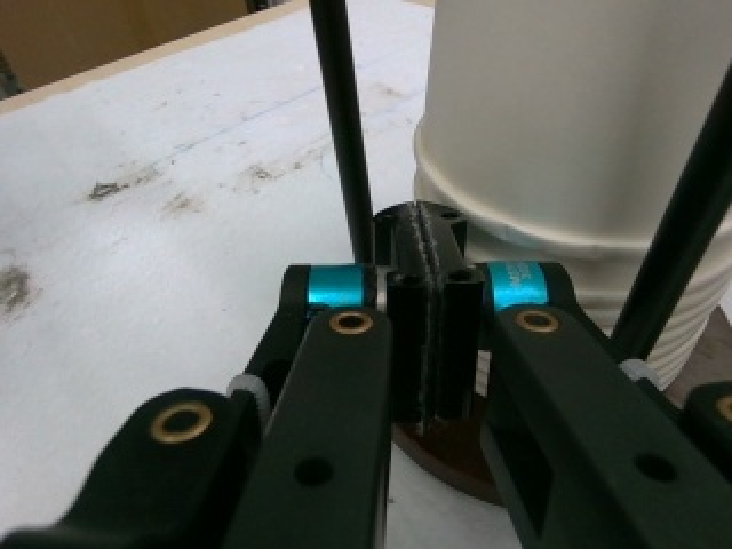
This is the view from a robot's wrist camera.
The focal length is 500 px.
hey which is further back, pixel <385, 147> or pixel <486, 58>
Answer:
pixel <385, 147>
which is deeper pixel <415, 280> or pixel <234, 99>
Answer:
pixel <234, 99>
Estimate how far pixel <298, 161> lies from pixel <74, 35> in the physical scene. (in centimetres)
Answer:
155.5 cm
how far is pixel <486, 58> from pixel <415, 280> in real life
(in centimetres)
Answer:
3.9 cm
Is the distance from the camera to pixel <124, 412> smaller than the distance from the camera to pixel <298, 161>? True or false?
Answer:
true
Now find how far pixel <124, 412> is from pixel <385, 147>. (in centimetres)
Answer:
16.1 cm
